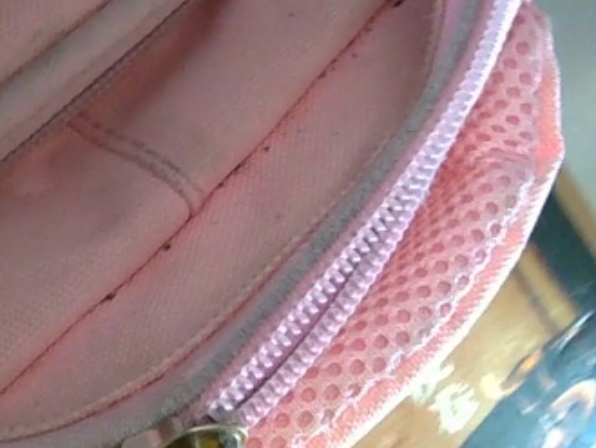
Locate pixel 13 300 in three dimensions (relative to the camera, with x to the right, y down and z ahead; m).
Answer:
(-0.051, 0.014, 0.123)

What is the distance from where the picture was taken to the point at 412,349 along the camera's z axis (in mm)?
118

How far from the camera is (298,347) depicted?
0.338ft

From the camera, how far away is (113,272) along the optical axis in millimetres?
128

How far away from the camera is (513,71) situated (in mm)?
133

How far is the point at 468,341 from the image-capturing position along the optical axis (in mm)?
221

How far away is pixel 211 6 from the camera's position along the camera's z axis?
14.4 centimetres

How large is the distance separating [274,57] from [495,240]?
2.16 inches

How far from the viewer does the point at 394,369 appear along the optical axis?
0.388 ft

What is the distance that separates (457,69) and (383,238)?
0.032m

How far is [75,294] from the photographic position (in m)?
0.125

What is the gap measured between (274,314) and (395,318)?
25mm

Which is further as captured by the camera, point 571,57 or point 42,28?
point 571,57

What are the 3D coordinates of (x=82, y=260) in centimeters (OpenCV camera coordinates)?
(-4.0, 0.7, 12.7)

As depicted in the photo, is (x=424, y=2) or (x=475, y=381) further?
(x=475, y=381)

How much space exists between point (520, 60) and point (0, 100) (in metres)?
0.093

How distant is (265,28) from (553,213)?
126 mm

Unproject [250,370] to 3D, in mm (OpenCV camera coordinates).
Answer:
(-7, 20, 97)

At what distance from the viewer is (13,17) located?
0.122 m

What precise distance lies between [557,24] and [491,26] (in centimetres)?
13.9

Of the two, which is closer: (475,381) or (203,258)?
(203,258)
